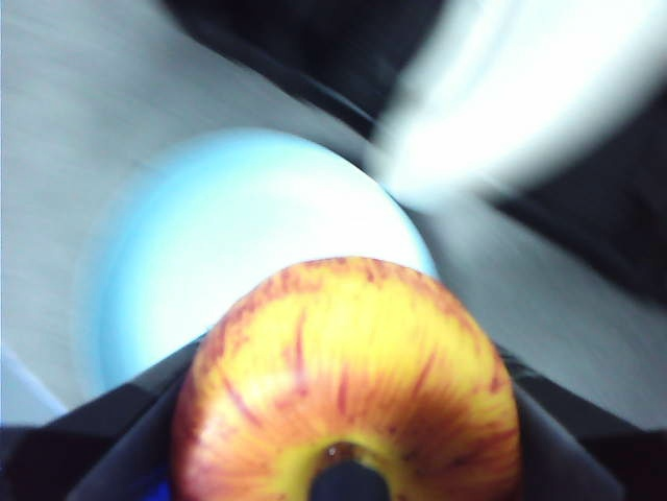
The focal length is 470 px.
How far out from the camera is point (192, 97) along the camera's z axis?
0.311 m

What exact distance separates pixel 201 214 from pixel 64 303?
0.105 meters

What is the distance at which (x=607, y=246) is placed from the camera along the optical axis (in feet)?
0.772

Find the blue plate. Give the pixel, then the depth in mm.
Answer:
(241, 229), 289 mm

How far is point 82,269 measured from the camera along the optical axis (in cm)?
30.3

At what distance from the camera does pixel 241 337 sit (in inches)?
2.96

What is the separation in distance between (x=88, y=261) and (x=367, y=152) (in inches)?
7.52

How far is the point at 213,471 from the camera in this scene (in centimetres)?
7.1

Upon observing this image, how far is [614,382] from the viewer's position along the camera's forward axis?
243 millimetres

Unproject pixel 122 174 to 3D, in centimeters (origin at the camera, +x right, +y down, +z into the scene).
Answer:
(-14.4, -4.9, 31.0)

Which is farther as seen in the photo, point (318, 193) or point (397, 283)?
point (318, 193)

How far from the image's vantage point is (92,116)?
32.1 cm

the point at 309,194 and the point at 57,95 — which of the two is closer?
the point at 309,194

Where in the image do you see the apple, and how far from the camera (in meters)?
(350, 376), 0.070 meters

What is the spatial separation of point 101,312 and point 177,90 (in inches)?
5.94

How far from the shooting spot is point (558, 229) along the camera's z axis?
0.802ft

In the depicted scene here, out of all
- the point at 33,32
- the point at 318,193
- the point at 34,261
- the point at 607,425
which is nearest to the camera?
the point at 607,425

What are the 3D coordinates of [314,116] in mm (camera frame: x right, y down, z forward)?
(-17, -83, 295)
